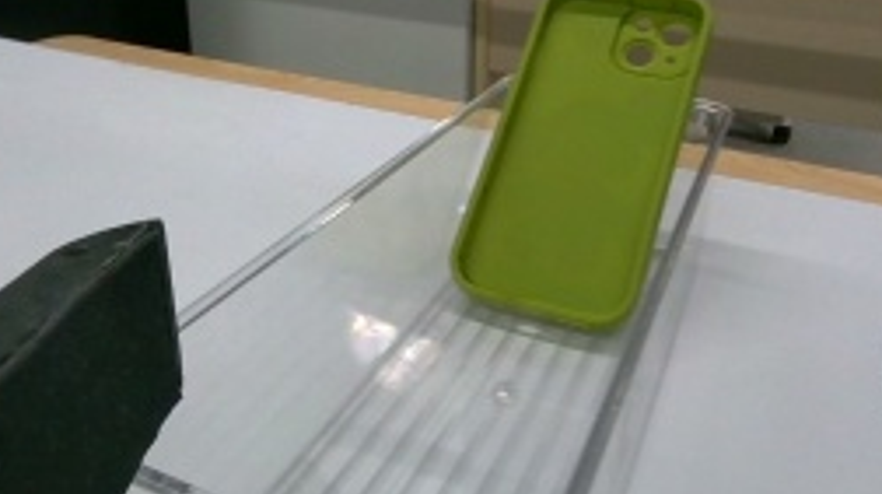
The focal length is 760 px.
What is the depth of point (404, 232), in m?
0.272
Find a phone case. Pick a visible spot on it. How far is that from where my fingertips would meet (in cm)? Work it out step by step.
Where the fingertips would meet: pixel (523, 256), depth ≈ 11.2 cm
Phone case: pixel (582, 155), depth ≈ 31.5 cm
Ahead = object depth − fingertip depth = 31.5 − 11.2 = 20.3 cm
Right of the fingertips ≈ 4.1 cm
Down from the fingertips ≈ -2.7 cm
Total distance = √(ahead² + right² + down²) = √(20.3² + 4.1² + (-2.7)²) = 20.9 cm
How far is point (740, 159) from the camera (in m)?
0.504
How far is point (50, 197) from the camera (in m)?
0.387
